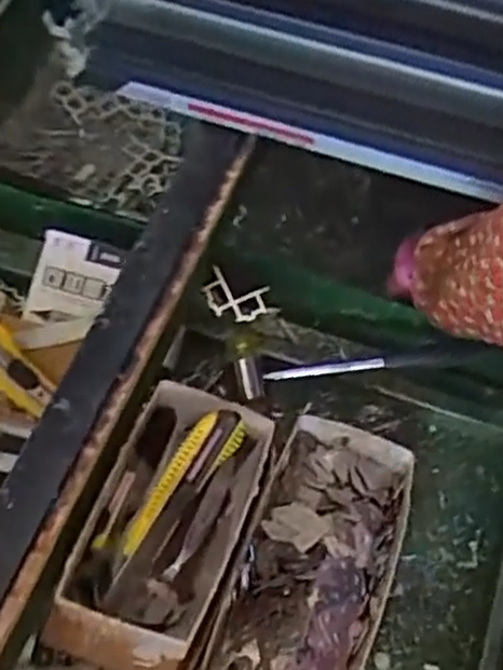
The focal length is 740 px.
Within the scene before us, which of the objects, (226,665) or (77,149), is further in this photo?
(77,149)

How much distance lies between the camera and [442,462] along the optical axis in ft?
2.156

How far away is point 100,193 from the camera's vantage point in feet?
2.768

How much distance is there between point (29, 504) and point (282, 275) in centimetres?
35.5

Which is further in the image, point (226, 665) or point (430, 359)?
point (430, 359)

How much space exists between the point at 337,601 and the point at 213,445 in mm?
172

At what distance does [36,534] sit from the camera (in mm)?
449

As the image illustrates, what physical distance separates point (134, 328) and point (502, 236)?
0.256 meters

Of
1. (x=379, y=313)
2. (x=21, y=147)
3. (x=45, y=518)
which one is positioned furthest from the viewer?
(x=21, y=147)

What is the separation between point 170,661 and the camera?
19.72 inches

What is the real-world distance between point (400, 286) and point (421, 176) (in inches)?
5.00

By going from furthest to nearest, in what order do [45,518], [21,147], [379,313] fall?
1. [21,147]
2. [379,313]
3. [45,518]

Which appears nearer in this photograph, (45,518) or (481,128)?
(45,518)

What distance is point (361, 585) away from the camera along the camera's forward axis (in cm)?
57.4

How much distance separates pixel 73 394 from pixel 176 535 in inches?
4.78

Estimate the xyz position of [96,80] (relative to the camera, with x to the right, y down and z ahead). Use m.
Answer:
(-0.126, -0.205, 0.626)

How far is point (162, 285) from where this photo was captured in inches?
21.82

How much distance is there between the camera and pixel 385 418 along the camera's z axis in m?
0.673

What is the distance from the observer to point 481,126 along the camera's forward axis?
1.929 ft

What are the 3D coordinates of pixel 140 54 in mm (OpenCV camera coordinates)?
(-86, -217, 602)

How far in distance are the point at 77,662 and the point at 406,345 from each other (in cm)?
39.0

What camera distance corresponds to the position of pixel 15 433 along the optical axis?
573 millimetres

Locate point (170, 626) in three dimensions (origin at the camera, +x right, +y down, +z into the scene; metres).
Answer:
(-0.059, 0.210, 0.510)
